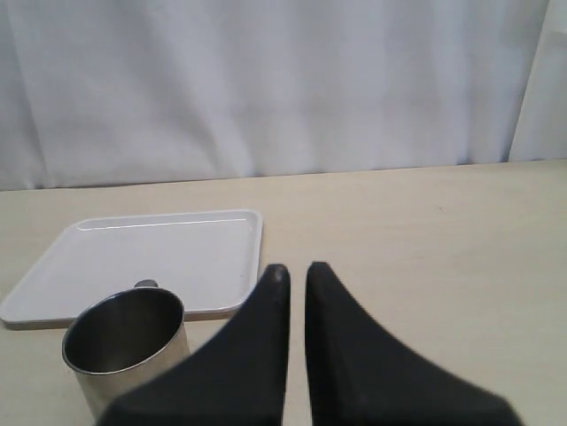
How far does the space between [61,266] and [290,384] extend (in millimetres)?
337

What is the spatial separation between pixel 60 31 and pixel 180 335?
51.8 cm

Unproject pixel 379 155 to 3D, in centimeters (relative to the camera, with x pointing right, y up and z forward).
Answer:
(15.9, 6.5, 72.0)

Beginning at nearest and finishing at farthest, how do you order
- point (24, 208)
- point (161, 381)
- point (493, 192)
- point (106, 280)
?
point (161, 381)
point (106, 280)
point (493, 192)
point (24, 208)

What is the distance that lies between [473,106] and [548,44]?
0.409 feet

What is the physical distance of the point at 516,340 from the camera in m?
0.389

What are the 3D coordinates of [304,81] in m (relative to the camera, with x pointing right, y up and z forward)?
(0.032, 0.171, 0.656)

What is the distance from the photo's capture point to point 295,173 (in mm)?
739

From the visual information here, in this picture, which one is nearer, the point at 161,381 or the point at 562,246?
the point at 161,381

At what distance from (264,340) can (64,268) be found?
532mm

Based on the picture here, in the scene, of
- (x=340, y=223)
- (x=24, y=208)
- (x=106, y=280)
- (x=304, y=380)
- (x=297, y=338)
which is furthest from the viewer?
(x=24, y=208)

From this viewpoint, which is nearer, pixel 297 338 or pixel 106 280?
pixel 297 338

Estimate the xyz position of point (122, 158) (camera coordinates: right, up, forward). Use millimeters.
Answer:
(-265, 61, 727)

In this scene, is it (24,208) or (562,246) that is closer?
(562,246)

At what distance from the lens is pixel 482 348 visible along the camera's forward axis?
1.257 feet

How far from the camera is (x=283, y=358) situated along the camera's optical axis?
0.073 metres

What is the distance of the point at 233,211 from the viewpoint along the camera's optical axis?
614mm

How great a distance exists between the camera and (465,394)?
0.188 feet

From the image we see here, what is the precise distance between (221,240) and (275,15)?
0.319 metres

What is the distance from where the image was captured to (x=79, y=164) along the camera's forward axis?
2.408 ft

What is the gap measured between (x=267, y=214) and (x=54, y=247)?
28.1 cm

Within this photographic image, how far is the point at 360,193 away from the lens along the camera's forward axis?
26.09 inches

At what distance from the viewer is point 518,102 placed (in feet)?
2.200
